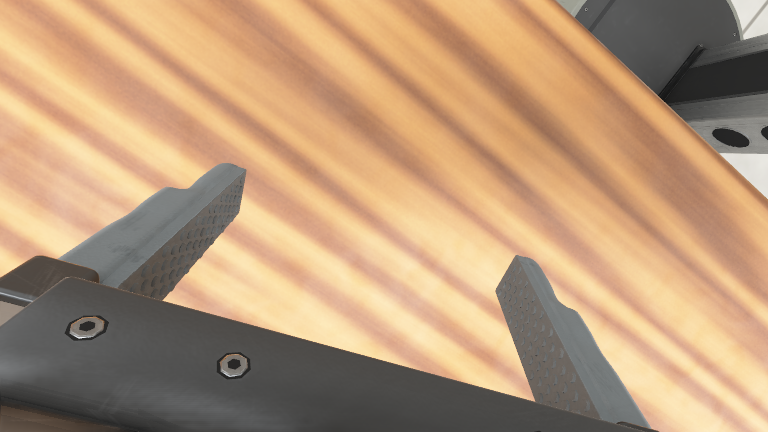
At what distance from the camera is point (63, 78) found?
223mm

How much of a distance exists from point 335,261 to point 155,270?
0.565ft

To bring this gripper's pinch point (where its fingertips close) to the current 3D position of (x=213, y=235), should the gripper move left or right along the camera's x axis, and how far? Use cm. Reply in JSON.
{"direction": "left", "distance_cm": 5.6}

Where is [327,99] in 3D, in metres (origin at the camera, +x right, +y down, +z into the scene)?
(-0.036, -0.074, 0.240)

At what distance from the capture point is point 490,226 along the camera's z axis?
267mm

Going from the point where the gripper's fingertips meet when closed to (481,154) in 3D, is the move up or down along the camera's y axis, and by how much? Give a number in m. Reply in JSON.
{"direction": "up", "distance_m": 0.049}

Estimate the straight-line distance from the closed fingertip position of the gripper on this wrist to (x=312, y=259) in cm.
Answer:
11.8

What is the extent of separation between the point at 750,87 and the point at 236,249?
36.35 inches

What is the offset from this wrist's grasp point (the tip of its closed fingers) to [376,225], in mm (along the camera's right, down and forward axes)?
(-3, -1, 106)

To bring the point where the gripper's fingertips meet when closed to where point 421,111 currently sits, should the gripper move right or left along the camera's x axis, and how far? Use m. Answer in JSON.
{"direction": "right", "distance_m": 0.027}

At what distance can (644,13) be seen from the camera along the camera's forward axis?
2.798ft

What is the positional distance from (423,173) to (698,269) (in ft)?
0.751

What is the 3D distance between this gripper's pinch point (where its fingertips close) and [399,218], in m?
0.107

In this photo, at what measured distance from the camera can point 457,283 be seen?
0.272 metres

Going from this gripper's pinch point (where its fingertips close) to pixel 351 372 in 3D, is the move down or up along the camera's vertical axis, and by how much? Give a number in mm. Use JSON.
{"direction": "down", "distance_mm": 18}

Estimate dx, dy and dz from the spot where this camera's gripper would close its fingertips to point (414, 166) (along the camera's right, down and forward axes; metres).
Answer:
(0.022, -0.040, 0.101)

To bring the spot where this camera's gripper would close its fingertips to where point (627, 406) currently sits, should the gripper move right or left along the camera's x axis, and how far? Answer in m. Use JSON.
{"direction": "right", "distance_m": 0.063}

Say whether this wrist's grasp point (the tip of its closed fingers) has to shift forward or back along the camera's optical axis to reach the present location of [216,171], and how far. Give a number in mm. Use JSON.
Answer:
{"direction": "back", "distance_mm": 21}

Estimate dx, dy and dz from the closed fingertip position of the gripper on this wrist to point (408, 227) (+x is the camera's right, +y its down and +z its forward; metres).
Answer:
(0.019, 0.001, 0.108)

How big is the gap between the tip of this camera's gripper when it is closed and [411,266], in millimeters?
119
